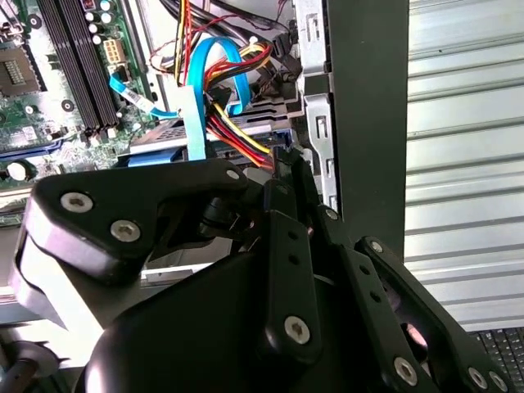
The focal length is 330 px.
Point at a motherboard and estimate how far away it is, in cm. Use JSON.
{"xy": [64, 123], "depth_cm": 32.3}
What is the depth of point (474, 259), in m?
0.40
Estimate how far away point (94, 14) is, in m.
0.27
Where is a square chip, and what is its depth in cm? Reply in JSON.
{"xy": [19, 79], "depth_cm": 30.5}
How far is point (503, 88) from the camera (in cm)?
31.4
